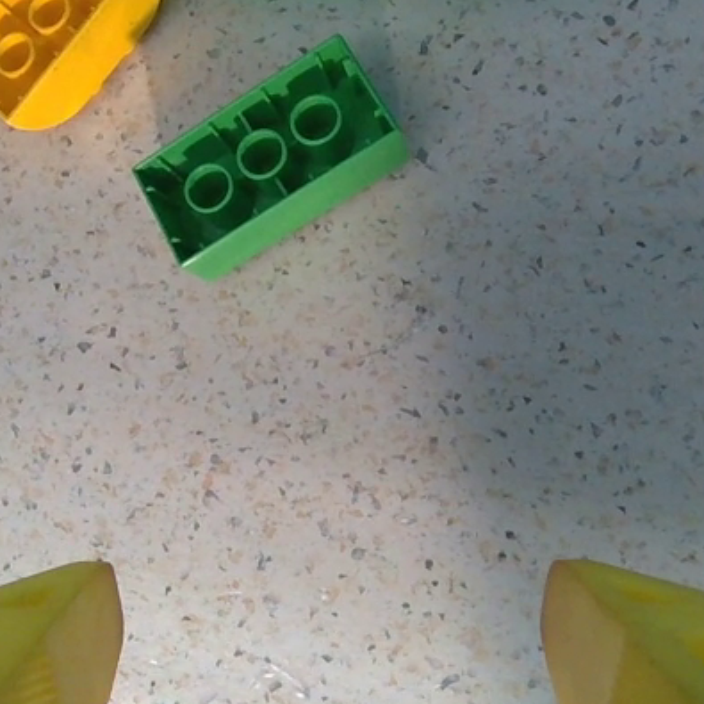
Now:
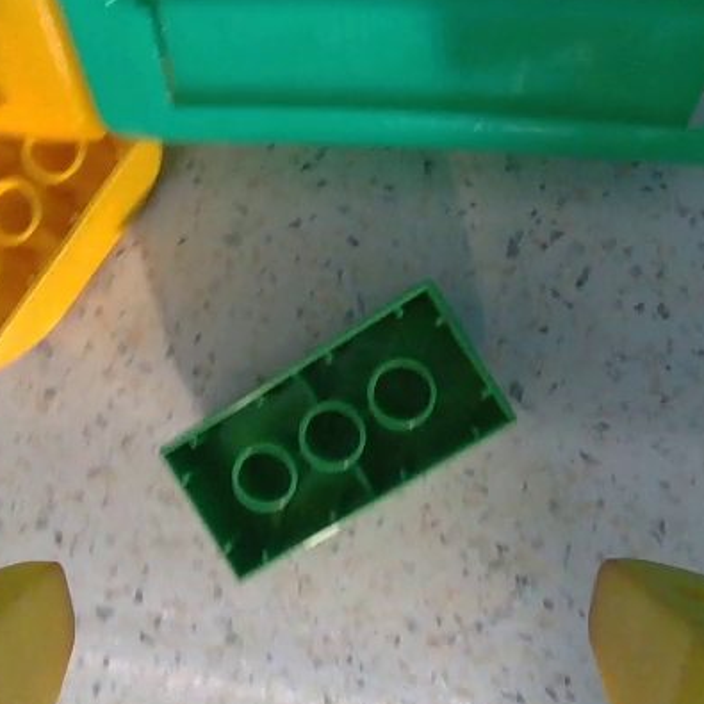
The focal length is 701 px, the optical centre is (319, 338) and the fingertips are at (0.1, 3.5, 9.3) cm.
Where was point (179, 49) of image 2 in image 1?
out of view
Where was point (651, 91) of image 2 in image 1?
out of view
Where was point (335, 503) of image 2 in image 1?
[258, 203]
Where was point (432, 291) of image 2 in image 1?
[341, 42]
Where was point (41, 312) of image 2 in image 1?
[62, 88]
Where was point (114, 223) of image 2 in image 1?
[125, 28]
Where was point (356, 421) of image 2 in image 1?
[280, 143]
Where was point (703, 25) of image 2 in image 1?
out of view
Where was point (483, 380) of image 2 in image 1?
[377, 104]
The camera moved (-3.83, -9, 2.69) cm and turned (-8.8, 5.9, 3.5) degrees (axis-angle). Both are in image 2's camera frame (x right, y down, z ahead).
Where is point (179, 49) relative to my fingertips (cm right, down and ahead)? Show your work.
Match in image 1: out of view, so can't triangulate
Depth ≈ 11.6 cm
Right of the camera = (x - centre x) · depth / focal length = (179 - 319) · 11.6 / 701 = -2.3 cm
Down from the camera = (y - centre y) · depth / focal length = (49 - 338) · 11.6 / 701 = -4.8 cm
Offset = (right, down, depth) - fingertips = (-2.3, -4.8, 11.6) - (0.1, 3.5, 9.3) = (-2.4, -8.3, 2.3) cm
Between the fingers? no
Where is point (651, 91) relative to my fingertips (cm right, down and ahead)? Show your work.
Match in image 1: out of view, so can't triangulate
Depth ≈ 11.2 cm
Right of the camera = (x - centre x) · depth / focal length = (651 - 319) · 11.2 / 701 = 5.3 cm
Down from the camera = (y - centre y) · depth / focal length = (91 - 338) · 11.2 / 701 = -3.9 cm
Offset = (right, down, depth) - fingertips = (5.3, -3.9, 11.2) - (0.1, 3.5, 9.3) = (5.2, -7.4, 1.9) cm
Between the fingers? no
